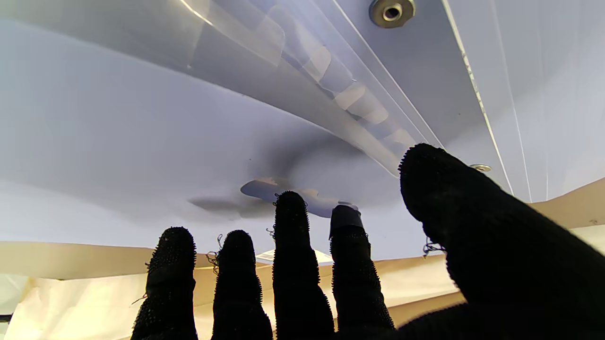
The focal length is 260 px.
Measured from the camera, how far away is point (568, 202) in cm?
30.1

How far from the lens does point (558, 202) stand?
0.30m

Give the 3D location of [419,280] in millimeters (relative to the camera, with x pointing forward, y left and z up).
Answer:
(473, -224, -203)

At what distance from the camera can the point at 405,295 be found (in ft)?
1.55

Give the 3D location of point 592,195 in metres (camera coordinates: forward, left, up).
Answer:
(0.281, -0.328, -0.028)

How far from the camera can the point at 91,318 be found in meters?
0.52

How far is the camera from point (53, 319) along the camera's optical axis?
20.84 inches

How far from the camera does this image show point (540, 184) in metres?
0.20

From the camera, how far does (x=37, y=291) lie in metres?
0.55

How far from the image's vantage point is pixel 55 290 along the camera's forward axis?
544 mm

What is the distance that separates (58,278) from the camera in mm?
531
